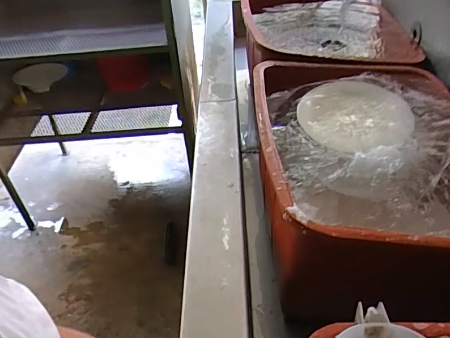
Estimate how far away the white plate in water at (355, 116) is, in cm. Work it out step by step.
Endpoints: (296, 116), (414, 116)
Actual span ≈ 25.2 cm
Span in pixels = 414 − 296 = 118 px
Focal length ≈ 420 px
Depth = focal length × actual span / span in pixels = 420 × 25.2 / 118 = 89.7 cm
